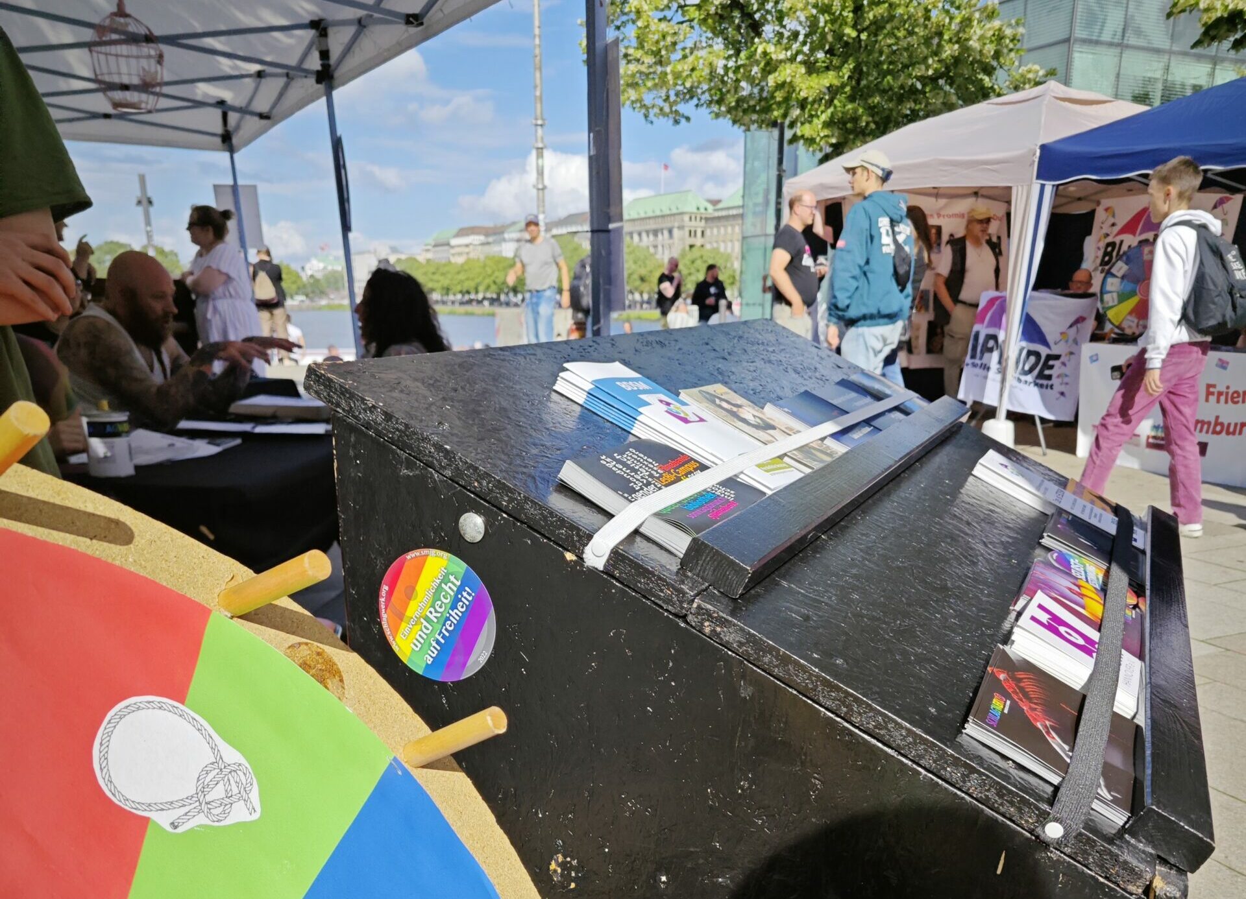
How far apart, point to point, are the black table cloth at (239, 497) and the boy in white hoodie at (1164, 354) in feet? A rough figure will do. 12 feet
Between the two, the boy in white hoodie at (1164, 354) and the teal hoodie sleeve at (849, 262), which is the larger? The boy in white hoodie
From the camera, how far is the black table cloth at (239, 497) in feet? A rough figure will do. 7 feet
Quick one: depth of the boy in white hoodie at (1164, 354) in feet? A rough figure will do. 13 feet
